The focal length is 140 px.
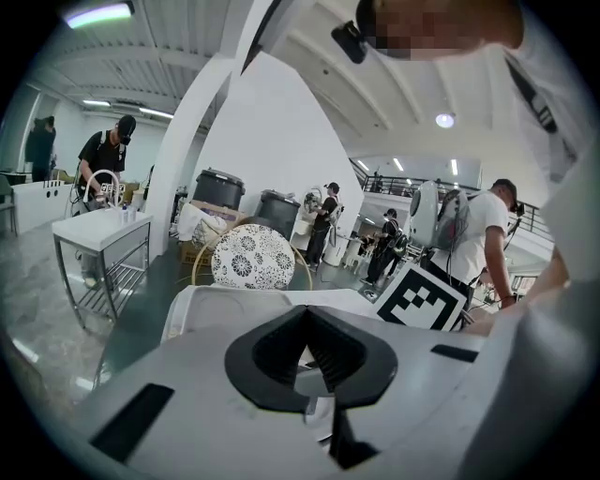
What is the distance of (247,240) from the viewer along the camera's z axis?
66.8 centimetres

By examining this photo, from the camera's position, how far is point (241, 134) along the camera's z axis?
186.4 cm

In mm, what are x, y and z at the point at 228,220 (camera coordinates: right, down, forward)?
(-797, -182, 1410)

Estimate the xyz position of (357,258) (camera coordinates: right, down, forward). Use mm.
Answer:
(1421, 533, 3517)

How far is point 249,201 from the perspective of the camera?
7.456 ft

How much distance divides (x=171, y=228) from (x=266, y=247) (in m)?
2.139

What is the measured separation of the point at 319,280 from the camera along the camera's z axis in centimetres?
220.3

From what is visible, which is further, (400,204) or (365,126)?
(365,126)

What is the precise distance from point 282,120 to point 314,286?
9.349 feet

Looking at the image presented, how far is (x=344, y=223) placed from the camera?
3730 millimetres

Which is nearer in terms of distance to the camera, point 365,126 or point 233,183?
point 233,183

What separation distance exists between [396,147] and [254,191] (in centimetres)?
612.3

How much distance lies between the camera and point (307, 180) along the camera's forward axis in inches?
108.42

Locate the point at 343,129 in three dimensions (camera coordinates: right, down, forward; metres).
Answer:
(1.910, -5.072, 5.572)

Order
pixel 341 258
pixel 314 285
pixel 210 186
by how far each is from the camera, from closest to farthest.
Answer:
pixel 210 186, pixel 314 285, pixel 341 258

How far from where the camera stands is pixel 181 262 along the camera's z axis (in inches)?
47.08

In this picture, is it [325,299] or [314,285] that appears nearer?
[325,299]

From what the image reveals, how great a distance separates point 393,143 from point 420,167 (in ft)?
5.604

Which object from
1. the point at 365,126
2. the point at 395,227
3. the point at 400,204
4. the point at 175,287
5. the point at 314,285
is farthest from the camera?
the point at 365,126

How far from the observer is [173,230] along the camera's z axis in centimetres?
173.9

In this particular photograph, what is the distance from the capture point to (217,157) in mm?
1806

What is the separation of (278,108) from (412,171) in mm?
6667

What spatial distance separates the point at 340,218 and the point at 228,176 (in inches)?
112.30
